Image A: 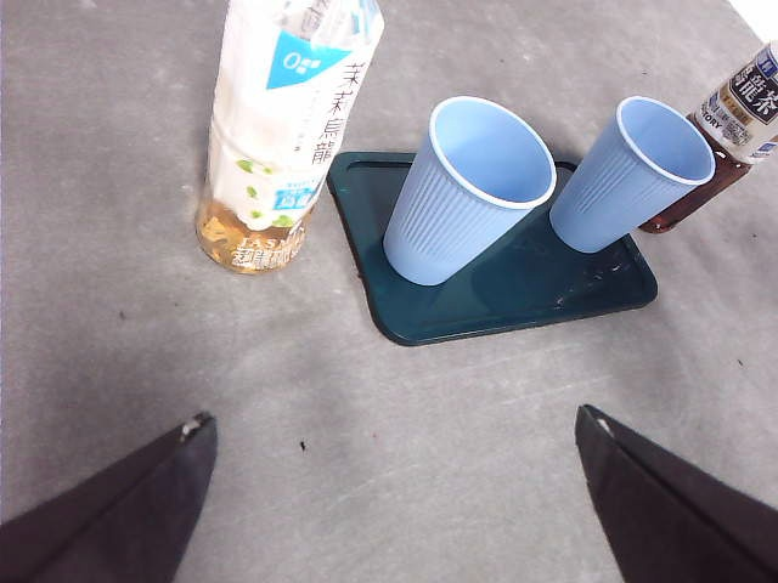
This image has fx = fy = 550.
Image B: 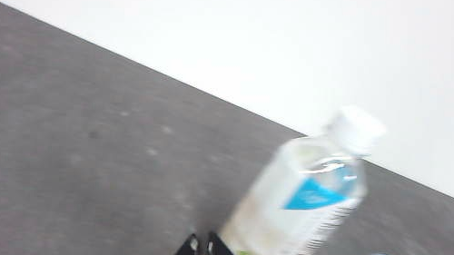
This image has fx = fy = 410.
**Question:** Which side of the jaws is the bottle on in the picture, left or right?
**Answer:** right

